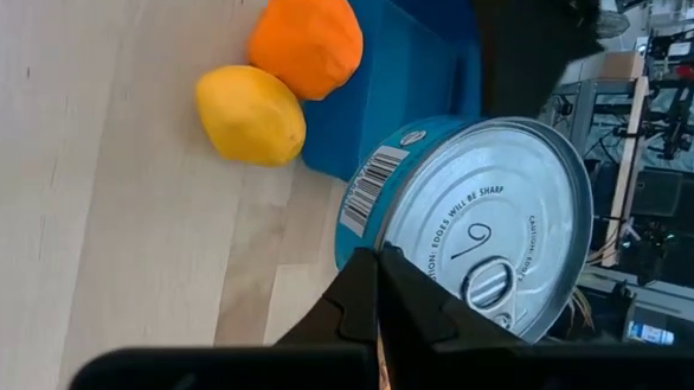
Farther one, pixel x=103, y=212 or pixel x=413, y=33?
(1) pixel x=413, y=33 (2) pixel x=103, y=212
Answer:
1
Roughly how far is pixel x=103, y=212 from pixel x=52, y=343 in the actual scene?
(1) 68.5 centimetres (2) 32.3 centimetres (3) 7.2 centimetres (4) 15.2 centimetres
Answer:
3
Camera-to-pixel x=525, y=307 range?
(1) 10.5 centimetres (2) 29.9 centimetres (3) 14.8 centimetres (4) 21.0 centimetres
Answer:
3
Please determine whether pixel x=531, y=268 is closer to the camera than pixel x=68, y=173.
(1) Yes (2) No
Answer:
1
